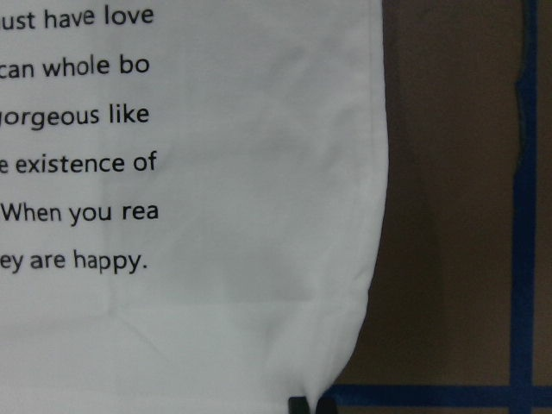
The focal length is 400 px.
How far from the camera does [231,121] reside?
180mm

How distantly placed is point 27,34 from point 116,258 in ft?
0.37

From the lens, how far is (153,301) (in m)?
0.18

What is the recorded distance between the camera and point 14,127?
7.31 inches

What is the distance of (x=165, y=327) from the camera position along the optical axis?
18.3 cm

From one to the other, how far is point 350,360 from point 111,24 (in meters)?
0.19

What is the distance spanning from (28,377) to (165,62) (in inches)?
6.35

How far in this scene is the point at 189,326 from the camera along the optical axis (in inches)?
7.18

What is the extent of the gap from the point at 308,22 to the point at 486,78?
0.273 ft

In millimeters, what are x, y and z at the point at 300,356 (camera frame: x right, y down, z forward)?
(10, 63, 168)

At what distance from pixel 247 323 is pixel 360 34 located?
0.454 feet

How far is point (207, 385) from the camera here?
18.2 centimetres

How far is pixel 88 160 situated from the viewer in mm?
184

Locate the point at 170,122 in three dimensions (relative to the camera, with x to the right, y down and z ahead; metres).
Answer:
(-0.049, -0.038, 0.181)

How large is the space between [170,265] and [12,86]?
0.11 meters

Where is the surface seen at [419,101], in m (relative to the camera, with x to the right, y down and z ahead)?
(0.064, -0.047, 0.180)

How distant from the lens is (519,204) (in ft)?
0.59

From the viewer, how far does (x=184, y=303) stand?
0.599 ft
